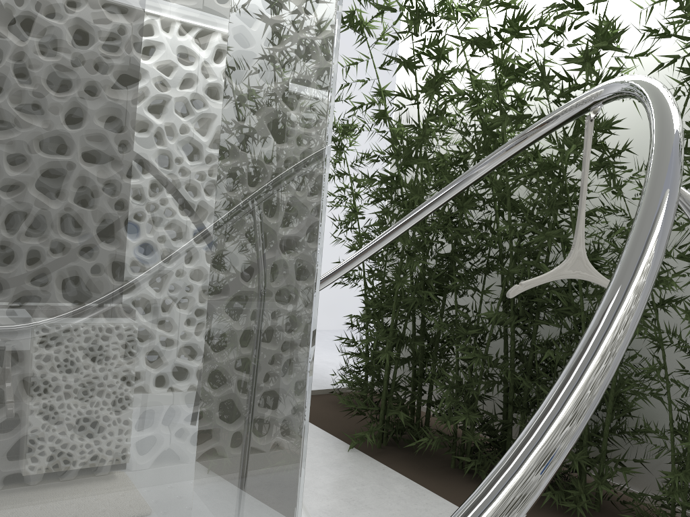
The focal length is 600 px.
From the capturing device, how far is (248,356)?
1.56 m

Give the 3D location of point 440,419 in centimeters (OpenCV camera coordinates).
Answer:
(63, 107, 396)

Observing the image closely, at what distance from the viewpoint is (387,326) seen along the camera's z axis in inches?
173

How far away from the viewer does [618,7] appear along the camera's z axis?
13.6 ft

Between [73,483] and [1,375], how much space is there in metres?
0.30

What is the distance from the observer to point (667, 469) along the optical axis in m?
3.71

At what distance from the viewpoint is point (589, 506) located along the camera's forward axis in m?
3.39

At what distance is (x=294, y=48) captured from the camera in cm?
158

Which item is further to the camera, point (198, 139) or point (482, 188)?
point (482, 188)

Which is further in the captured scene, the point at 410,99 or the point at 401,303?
the point at 401,303

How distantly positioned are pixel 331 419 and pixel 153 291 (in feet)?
12.8

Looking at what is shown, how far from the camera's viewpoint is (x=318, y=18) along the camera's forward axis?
161 cm

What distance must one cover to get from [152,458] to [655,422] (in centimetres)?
343

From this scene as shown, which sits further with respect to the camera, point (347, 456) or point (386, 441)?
point (386, 441)

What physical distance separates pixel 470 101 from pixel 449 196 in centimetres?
188

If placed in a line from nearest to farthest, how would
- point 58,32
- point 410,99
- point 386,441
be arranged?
point 58,32
point 410,99
point 386,441

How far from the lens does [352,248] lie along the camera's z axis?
5.95m

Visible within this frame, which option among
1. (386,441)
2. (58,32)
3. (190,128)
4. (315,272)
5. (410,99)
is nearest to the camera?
(58,32)

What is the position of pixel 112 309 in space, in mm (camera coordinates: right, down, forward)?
(-531, 116, 1364)

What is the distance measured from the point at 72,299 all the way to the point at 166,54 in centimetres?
60

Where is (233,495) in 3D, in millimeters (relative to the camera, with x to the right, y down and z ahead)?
(-292, 622, 1565)

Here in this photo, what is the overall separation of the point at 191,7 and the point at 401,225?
56.7 inches

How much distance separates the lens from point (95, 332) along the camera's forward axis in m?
1.35
